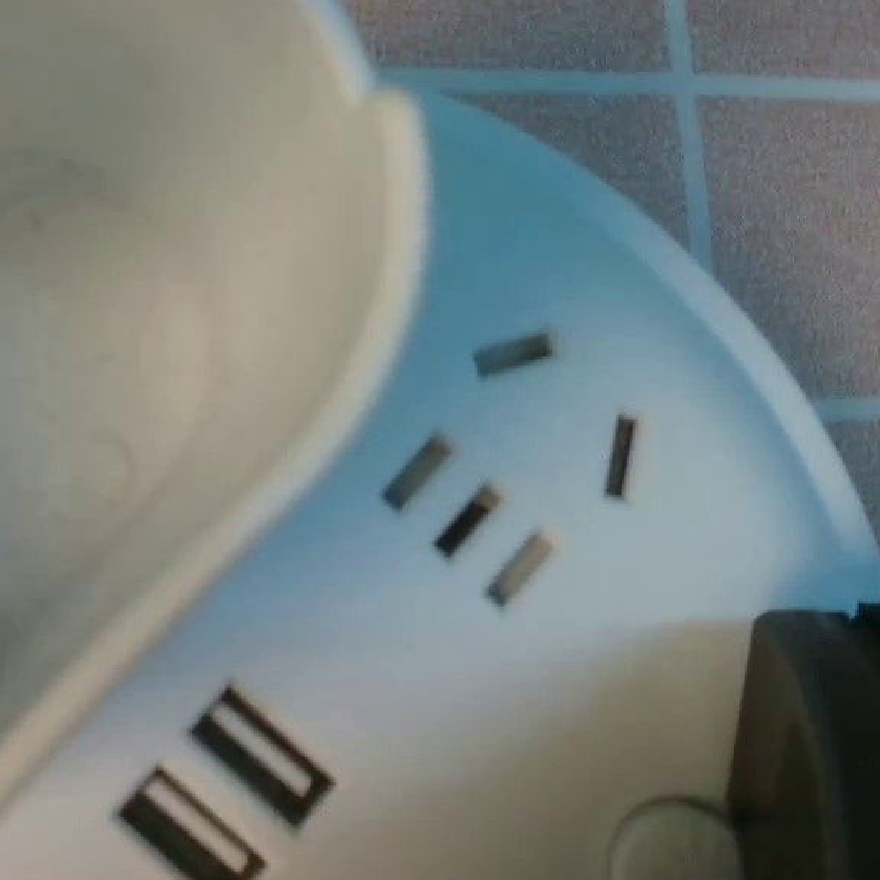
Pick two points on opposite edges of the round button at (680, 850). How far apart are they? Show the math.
Physical size ≈ 1.1 cm
Edges: (610, 850), (738, 850)
Apparent size = 738 - 610 = 128 px
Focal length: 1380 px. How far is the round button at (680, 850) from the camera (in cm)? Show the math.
Distance = focal length * physical size / apparent size = 1380 * 1.1 / 128 = 11.9 cm
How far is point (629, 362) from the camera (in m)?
0.121
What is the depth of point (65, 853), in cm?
10.8
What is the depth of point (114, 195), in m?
0.109
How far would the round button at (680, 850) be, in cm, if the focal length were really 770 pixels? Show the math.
Distance = focal length * physical size / apparent size = 770 * 1.1 / 128 = 6.6 cm
